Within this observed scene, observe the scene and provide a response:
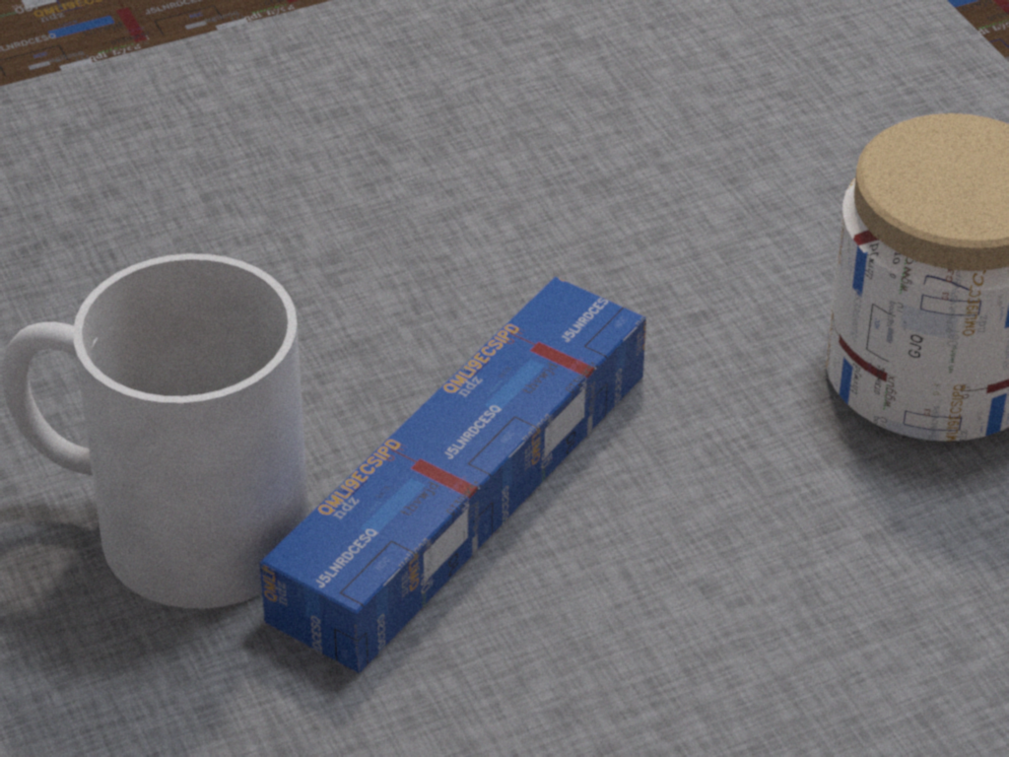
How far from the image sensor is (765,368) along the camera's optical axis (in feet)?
3.596

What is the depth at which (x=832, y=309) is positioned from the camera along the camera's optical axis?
3.508ft

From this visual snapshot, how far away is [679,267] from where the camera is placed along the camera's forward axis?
114.2cm

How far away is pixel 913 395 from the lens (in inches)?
41.11

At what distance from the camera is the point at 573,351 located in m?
1.053

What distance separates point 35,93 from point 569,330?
0.312 m

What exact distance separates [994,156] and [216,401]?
0.318 metres

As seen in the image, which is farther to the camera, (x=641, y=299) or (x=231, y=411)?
(x=641, y=299)

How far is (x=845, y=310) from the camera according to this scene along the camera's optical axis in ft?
3.440

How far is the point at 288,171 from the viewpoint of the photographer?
1.188 m

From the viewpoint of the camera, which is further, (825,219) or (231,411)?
(825,219)

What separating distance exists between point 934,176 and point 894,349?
68 mm

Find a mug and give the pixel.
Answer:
(180, 455)

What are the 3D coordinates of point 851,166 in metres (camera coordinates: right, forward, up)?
(0.154, 1.193, 0.094)

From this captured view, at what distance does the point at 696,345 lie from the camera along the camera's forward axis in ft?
3.629

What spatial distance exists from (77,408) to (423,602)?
0.579 feet

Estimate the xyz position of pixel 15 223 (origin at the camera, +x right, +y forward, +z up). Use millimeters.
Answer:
(-211, 1161, 67)

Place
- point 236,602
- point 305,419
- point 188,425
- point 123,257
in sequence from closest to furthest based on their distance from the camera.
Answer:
1. point 188,425
2. point 236,602
3. point 305,419
4. point 123,257
